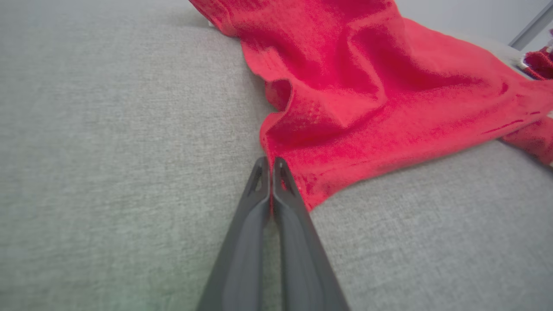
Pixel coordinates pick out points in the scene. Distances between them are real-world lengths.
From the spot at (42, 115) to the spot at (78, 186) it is 0.056 m.
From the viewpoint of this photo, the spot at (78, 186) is 0.090 m away.
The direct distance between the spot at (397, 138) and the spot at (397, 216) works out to 0.051 m.
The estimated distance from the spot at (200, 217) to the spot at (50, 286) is 0.057 m.
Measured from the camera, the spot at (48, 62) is 0.133 m away.
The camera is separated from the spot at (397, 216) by 0.107 m.
